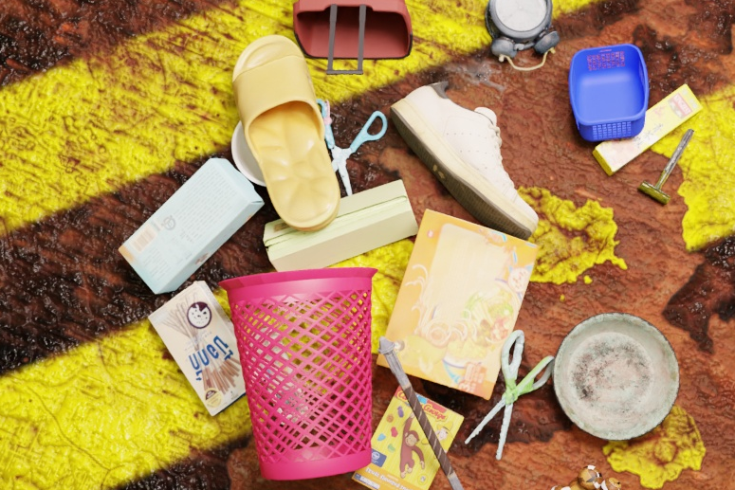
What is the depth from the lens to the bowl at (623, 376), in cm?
108.8
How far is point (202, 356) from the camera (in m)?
1.07
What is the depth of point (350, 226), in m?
1.05
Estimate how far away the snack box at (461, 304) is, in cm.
106.1
